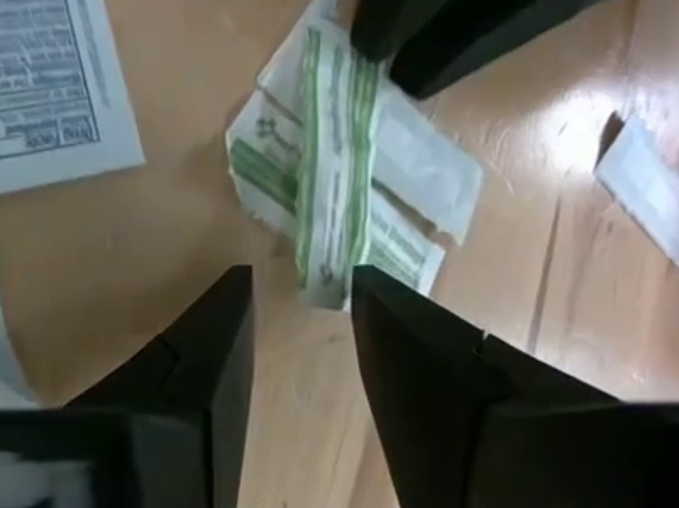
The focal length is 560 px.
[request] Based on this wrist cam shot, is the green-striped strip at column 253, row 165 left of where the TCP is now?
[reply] Yes.
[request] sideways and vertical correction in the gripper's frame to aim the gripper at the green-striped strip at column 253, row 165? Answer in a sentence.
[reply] To center the green-striped strip at column 253, row 165 on the tool axis, the gripper moves 1.2 cm left and 2.4 cm up.
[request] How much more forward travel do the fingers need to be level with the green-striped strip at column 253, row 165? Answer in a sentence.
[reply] In the gripper's forward direction, the gap from the tips to the green-striped strip at column 253, row 165 measures 1.1 cm.
